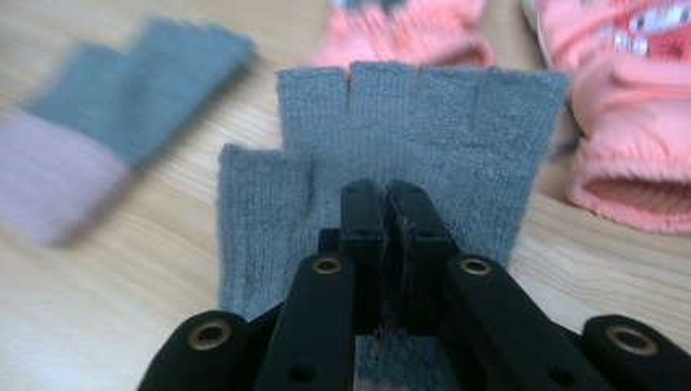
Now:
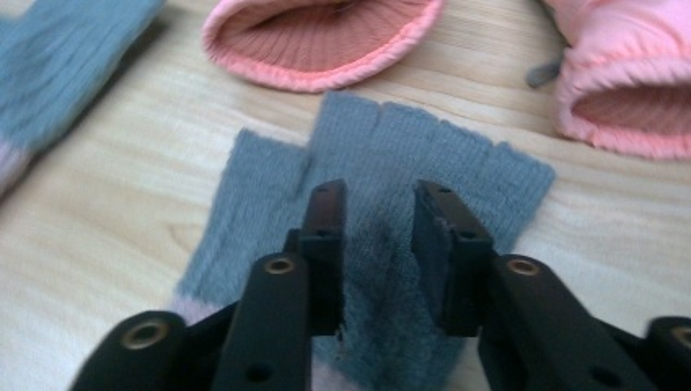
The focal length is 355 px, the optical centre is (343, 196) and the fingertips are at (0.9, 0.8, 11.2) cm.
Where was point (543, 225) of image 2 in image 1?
[553, 275]
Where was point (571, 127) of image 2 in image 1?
[579, 198]
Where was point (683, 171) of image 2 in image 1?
[665, 242]
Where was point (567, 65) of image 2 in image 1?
[582, 153]
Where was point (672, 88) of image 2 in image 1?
[659, 184]
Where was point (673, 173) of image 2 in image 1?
[657, 243]
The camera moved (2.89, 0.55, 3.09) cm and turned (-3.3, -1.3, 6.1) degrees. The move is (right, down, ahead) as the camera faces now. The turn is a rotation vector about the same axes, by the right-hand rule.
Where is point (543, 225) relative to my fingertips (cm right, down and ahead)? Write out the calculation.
Same point in image 1: (553, 275)
Lens distortion: small
Without the rotation = (553, 275) rotated by (3.3, 1.3, -6.1) degrees = (568, 232)
Shift in x = 568 - 543 = 25 px
Pixels from centre = 568 - 343 = 225 px
Depth = (focal length · move right - pixels from centre · move ahead) / shift = (355 · 2.89 - 225 · 3.09) / 25 = (1025.95 - 695.25) / 25 = 330.7 / 25 = 13.2 cm
Right of the camera = (x - centre x) · depth / focal length = (543 - 343) · 13.2 / 355 = 7.4 cm
Down from the camera = (y - centre y) · depth / focal length = (225 - 196) · 13.2 / 355 = 1.1 cm
Offset = (right, down, depth) - fingertips = (7.4, 1.1, 13.2) - (0.9, 0.8, 11.2) = (6.5, 0.3, 2.0) cm
Between the fingers? no
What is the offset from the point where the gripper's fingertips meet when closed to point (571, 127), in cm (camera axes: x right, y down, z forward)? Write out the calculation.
Same point in image 1: (579, 198)
Lens distortion: small
Without the rotation = (579, 198) rotated by (3.3, 1.3, -6.1) degrees = (589, 151)
Shift in y = 151 - 127 = 24 px
Pixels from centre = 151 - 196 = -45 px
Depth = (focal length · move down - pixels from centre · move ahead) / shift = (355 · 0.55 - (-45) · 3.09) / 24 = (195.25 - (-139.05)) / 24 = 334.3 / 24 = 13.9 cm
Right of the camera = (x - centre x) · depth / focal length = (571 - 343) · 13.9 / 355 = 8.9 cm
Down from the camera = (y - centre y) · depth / focal length = (127 - 196) · 13.9 / 355 = -2.7 cm
Offset = (right, down, depth) - fingertips = (8.9, -2.7, 13.9) - (0.9, 0.8, 11.2) = (8.0, -3.5, 2.7) cm
Between the fingers? no
